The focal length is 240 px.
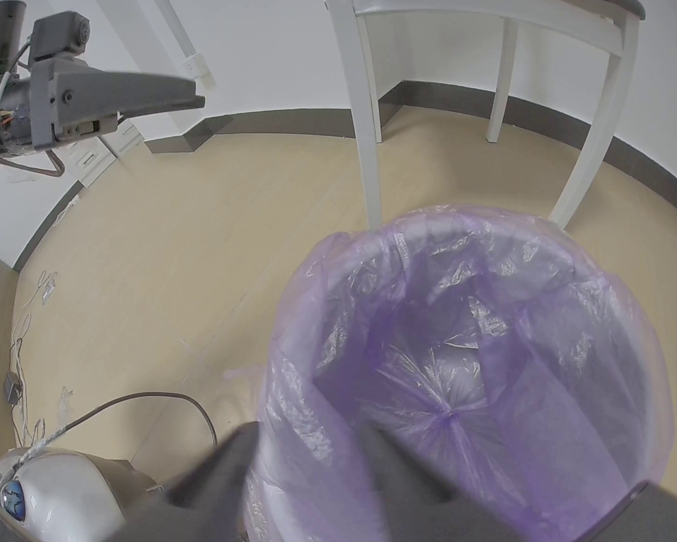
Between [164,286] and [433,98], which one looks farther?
[433,98]

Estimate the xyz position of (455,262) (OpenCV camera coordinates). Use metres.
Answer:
(0.077, -0.006, 0.154)

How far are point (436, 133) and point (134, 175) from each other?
4.885ft

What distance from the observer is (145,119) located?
890 mm

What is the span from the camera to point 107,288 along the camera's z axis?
558 mm

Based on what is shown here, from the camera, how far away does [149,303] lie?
48.5 cm

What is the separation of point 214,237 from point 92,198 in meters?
1.538

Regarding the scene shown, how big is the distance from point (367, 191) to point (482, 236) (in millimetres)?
250

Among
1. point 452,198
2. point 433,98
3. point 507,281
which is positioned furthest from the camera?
point 433,98

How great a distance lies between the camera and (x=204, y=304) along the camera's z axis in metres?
0.451

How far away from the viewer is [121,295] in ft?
1.716

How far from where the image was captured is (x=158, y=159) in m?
1.054

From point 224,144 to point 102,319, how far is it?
2.607 ft

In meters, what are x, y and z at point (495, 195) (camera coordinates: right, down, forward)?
(0.341, -0.167, 0.483)

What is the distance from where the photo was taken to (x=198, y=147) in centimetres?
95.6

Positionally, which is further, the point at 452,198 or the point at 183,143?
the point at 183,143

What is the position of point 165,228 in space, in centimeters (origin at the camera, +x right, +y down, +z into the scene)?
(-53.5, -14.8, 64.7)

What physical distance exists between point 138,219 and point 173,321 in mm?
586

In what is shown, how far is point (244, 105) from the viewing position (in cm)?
76.9

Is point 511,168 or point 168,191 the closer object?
point 511,168

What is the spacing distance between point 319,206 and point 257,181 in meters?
0.246

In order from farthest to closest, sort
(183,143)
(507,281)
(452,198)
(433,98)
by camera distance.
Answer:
(183,143)
(433,98)
(452,198)
(507,281)

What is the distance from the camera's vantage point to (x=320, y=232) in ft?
1.640
